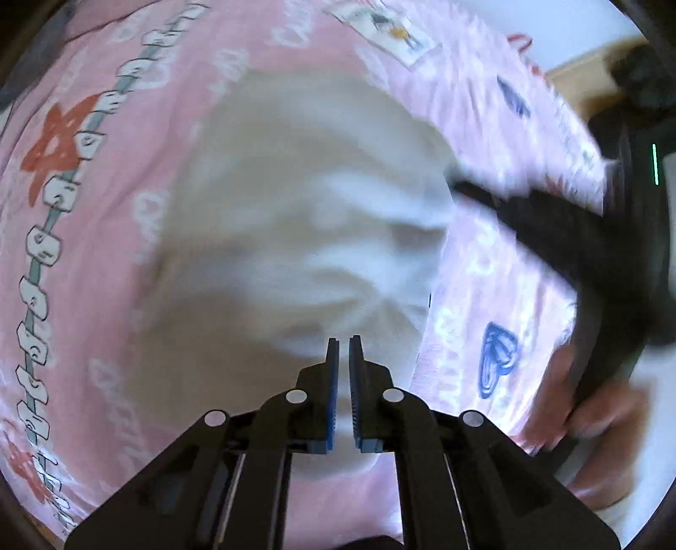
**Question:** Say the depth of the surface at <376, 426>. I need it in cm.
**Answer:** 7.0

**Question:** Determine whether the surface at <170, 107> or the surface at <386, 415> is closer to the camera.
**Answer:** surface at <386, 415>

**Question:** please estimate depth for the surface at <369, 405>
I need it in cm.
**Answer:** 7.9

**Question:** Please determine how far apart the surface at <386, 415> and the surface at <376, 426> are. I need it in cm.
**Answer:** 0.6

